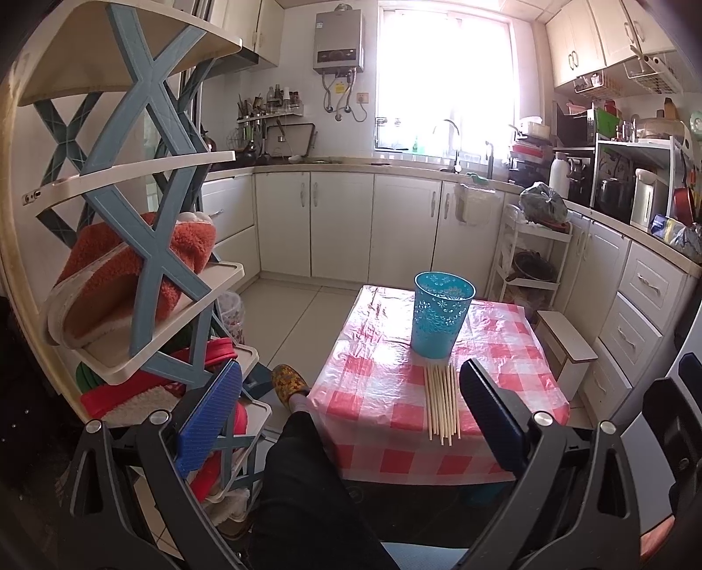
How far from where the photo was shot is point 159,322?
0.753ft

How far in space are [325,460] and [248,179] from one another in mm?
1526

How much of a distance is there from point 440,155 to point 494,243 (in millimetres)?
814

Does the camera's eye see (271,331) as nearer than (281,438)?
No

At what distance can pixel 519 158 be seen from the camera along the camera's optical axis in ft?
4.528

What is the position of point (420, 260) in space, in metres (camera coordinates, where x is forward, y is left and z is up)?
(1.530, -0.415, 0.142)

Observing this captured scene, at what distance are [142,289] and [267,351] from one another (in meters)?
1.064

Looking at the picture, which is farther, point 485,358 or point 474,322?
point 474,322

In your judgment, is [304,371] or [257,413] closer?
[257,413]

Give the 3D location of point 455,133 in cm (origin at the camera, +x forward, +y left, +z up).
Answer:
(161.0, -76.0, 108.3)

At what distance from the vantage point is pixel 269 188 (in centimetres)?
152.7

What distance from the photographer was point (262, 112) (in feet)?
5.508

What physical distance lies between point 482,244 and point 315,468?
1.413 metres

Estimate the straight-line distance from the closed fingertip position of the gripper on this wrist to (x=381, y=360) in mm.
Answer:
445

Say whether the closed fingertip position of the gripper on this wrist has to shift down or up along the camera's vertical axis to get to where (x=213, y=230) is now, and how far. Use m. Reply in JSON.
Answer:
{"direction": "up", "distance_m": 0.104}

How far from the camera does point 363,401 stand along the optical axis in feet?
1.457

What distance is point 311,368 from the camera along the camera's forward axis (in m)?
1.119

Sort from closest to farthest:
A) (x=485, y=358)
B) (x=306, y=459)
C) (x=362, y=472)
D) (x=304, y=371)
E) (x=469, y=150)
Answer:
(x=306, y=459) → (x=362, y=472) → (x=485, y=358) → (x=304, y=371) → (x=469, y=150)

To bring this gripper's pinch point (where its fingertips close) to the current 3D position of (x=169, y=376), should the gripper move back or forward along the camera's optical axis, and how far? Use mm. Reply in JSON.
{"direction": "forward", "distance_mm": 101}

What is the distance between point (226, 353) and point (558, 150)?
6.544 feet

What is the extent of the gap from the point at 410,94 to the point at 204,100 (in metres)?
1.524

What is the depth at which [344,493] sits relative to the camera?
34.5cm

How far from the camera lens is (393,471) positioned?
41.3 centimetres

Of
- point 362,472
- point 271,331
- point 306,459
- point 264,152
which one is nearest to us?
point 306,459

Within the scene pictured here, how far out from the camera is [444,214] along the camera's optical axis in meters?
1.378

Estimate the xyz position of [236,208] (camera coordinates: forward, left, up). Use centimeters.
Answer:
(141.1, 64.7, 44.2)

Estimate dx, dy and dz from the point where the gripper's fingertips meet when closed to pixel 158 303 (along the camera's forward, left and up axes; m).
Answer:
(0.090, 0.190, 0.016)
